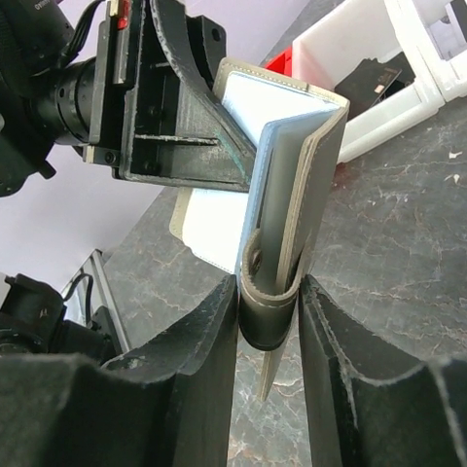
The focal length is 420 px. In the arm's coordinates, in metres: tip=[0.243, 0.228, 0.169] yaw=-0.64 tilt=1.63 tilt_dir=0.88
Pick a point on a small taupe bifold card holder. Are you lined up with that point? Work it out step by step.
Small taupe bifold card holder: pixel (249, 233)
Going straight down, the gripper lands at: (445, 414)
Error right in the picture ≈ 0.010 m (measured parallel to the ground, though from here the point appears left of the landing spot)
Error up in the picture ≈ 0.001 m
Picture right, in the arm's axes = (cos(yaw), sin(yaw)) = (cos(-0.64), sin(-0.64)) = (0.802, -0.597)
Picture up, in the arm's axes = (-sin(yaw), cos(yaw)) = (0.597, 0.802)
Move = error right × picture right + error up × picture up = 0.010 × (0.802, -0.597) + 0.001 × (0.597, 0.802) = (0.009, -0.005) m
Goal = tip + move = (0.243, 0.228) + (0.009, -0.005) = (0.252, 0.223) m
Length of the move = √(0.009² + (-0.005)²) = 0.010 m
Lined up (within 0.02 m)? 0.010 < 0.02, so yes
